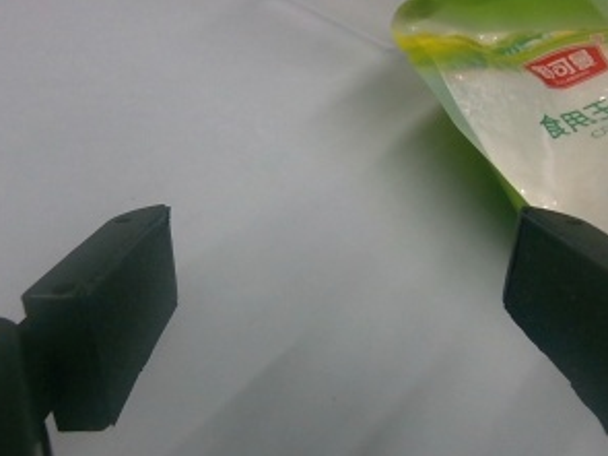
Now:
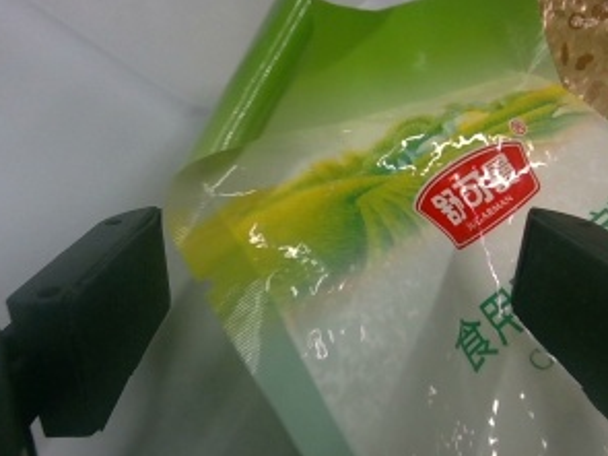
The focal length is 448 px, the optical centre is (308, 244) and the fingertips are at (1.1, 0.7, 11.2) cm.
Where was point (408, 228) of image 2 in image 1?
[514, 70]
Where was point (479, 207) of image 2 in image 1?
[564, 75]
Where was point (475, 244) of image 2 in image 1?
[559, 90]
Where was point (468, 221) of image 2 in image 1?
[556, 79]
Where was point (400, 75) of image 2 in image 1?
[513, 14]
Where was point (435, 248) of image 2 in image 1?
[532, 82]
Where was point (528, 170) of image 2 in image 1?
[603, 58]
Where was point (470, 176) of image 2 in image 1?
[560, 60]
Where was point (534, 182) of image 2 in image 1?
[607, 64]
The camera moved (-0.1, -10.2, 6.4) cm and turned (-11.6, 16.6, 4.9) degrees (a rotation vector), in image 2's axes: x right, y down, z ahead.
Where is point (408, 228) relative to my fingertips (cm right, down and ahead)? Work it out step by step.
In image 1: (514, 70)
Lens distortion: small
Without the rotation = (514, 70) rotated by (11.6, -16.6, -4.9) degrees = (365, -37)
Shift in y = -37 - 228 = -265 px
Pixels from centre = -37 - 244 = -281 px
Depth = (focal length * move down - pixels from centre * move ahead) / shift = (448 * (-10.2) - (-281) * 6.4) / (-265) = (-4569.6 - (-1798.4)) / (-265) = -2771.2 / (-265) = 10.5 cm
Right of the camera = (x - centre x) * depth / focal length = (408 - 308) * 10.5 / 448 = 2.3 cm
Down from the camera = (y - centre y) * depth / focal length = (228 - 244) * 10.5 / 448 = -0.4 cm
Offset = (right, down, depth) - fingertips = (2.3, -0.4, 10.5) - (1.1, 0.7, 11.2) = (1.2, -1.1, -0.7) cm
If I closed now, would that point be between the fingertips? maybe
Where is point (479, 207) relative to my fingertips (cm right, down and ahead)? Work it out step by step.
In image 1: (564, 75)
Lens distortion: small
Without the rotation = (564, 75) rotated by (11.6, -16.6, -4.9) degrees = (411, -29)
Shift in y = -29 - 207 = -236 px
Pixels from centre = -29 - 244 = -273 px
Depth = (focal length * move down - pixels from centre * move ahead) / shift = (448 * (-10.2) - (-273) * 6.4) / (-236) = (-4569.6 - (-1747.2)) / (-236) = -2822.4 / (-236) = 12.0 cm
Right of the camera = (x - centre x) * depth / focal length = (479 - 308) * 12.0 / 448 = 4.6 cm
Down from the camera = (y - centre y) * depth / focal length = (207 - 244) * 12.0 / 448 = -1.0 cm
Offset = (right, down, depth) - fingertips = (4.6, -1.0, 12.0) - (1.1, 0.7, 11.2) = (3.5, -1.7, 0.8) cm
If I closed now, would that point be between the fingertips? maybe
